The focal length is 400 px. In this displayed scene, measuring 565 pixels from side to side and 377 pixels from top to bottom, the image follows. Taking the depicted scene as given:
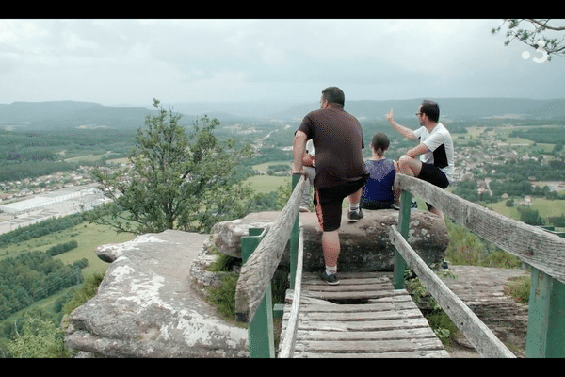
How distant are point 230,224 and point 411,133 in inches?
119

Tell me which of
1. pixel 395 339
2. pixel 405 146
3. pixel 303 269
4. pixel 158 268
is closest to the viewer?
pixel 395 339

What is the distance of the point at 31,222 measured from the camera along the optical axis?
203 ft

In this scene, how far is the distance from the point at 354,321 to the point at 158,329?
3013 mm

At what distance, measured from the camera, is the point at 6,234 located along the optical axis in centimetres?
5684

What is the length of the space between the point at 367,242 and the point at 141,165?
1513 centimetres

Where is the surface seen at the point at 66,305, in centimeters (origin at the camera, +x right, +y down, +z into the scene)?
(-439, 238, 807)

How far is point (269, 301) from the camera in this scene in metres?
1.90

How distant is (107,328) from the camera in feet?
17.9

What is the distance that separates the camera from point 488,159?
62.6 meters

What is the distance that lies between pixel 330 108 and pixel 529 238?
9.24 feet

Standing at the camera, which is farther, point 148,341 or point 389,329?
point 148,341

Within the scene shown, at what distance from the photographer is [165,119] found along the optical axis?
20.0m

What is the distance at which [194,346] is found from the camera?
17.1ft

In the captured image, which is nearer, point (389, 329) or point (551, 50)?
point (389, 329)

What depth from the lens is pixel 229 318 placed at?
222 inches

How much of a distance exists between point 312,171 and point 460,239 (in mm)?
7382

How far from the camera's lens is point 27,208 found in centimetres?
6775

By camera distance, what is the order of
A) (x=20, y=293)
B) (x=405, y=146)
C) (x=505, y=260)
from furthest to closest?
(x=405, y=146) > (x=20, y=293) > (x=505, y=260)

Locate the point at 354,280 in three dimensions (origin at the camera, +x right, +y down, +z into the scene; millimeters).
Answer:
(887, 1131, 4898)

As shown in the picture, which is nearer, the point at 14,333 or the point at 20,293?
the point at 14,333

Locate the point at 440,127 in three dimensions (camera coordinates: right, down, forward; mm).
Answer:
(2026, -780, 5109)

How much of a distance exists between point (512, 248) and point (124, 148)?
3298 inches
